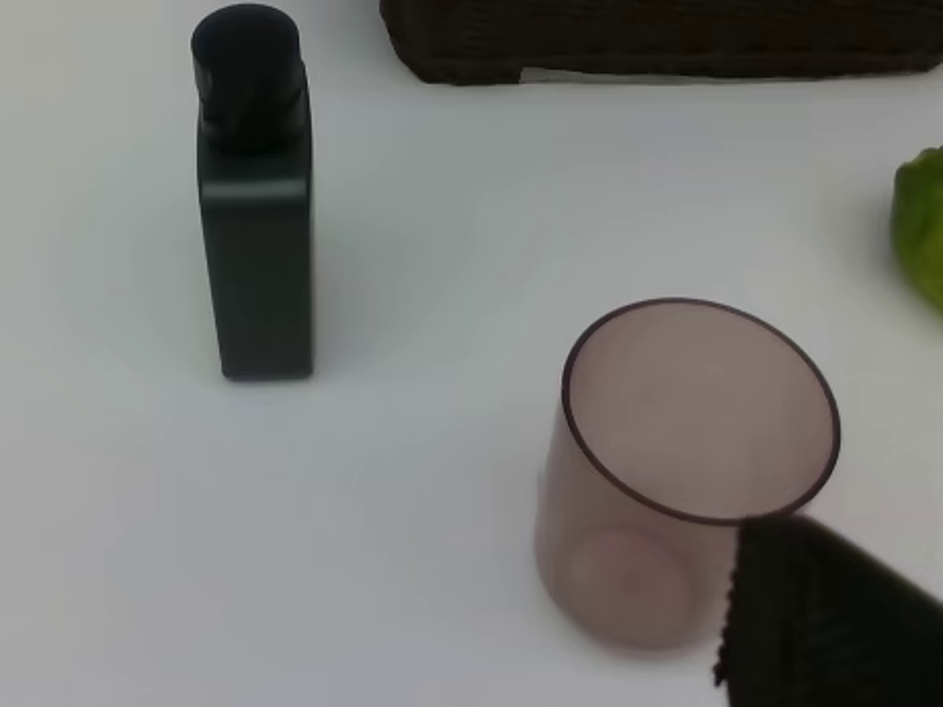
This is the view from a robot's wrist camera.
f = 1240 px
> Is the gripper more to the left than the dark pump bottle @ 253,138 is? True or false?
False.
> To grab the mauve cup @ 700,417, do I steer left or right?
right
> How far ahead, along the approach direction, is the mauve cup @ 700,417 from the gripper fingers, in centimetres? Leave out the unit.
20.2
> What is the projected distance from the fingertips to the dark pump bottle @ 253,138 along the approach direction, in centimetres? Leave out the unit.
23.5
